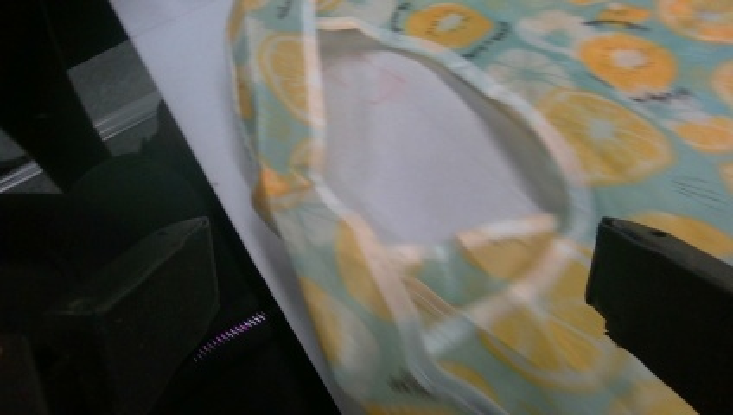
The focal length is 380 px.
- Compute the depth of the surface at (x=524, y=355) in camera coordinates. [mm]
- 108 millimetres from the camera.
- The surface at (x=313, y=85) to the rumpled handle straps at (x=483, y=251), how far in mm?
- About 99 millimetres apart.
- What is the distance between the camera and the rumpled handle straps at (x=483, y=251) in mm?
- Estimated at 138 millimetres.
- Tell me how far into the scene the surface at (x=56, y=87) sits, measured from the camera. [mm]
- 364 millimetres, roughly.
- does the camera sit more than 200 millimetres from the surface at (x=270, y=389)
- no
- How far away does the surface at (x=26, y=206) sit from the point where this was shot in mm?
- It's 225 millimetres away.
